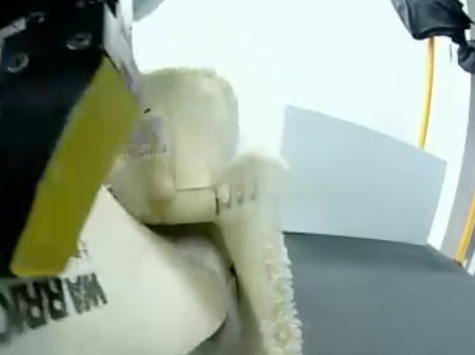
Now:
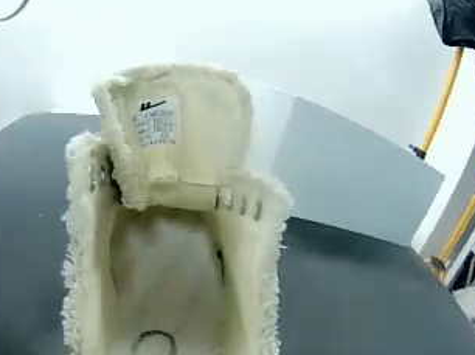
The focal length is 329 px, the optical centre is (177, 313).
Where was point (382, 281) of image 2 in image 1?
[409, 279]
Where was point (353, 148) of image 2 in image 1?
[351, 149]
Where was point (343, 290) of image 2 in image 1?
[371, 294]
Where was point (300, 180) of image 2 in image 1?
[305, 192]
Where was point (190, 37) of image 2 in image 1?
hidden
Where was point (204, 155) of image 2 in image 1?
[195, 163]
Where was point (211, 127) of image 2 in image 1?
[198, 131]
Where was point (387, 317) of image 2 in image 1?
[422, 313]
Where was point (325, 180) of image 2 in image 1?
[330, 188]
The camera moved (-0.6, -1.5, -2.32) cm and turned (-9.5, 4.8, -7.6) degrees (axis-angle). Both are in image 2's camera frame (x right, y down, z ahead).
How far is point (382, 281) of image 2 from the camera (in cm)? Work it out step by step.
In image 1: (409, 279)
Lens distortion: too large to triangulate
Depth ≈ 31.0 cm
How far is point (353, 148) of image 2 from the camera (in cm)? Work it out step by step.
In image 1: (351, 149)
Lens distortion: too large to triangulate
Depth ≈ 30.1 cm
